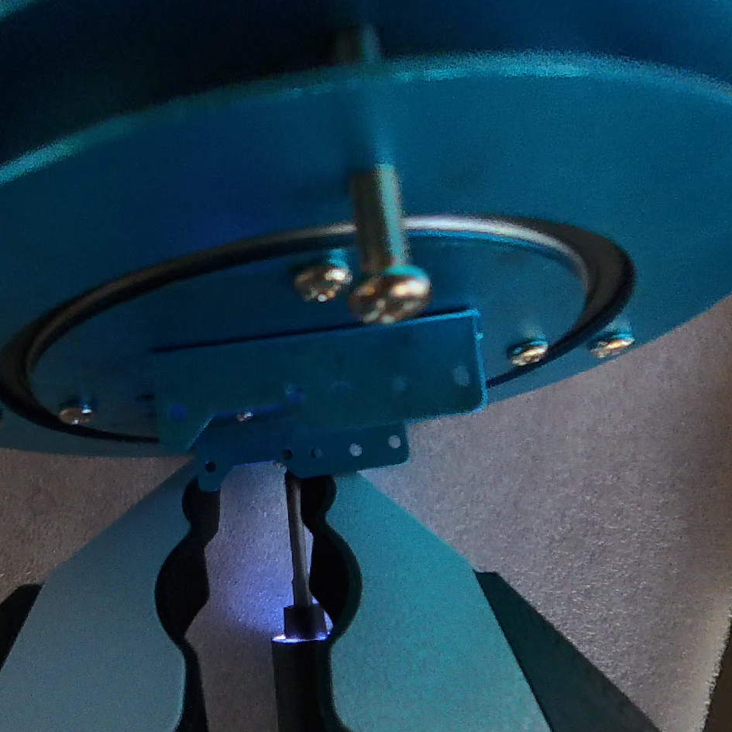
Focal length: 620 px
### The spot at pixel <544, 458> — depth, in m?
Somewhere near 0.166 m.

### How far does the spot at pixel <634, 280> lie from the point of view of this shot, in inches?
3.2 in.

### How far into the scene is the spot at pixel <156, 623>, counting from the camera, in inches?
3.0 in from the camera.

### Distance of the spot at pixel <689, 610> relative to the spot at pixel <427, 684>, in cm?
approx 11.6 cm

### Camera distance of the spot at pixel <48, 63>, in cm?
4.9 cm, roughly.

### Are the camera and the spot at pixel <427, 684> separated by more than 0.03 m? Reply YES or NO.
YES

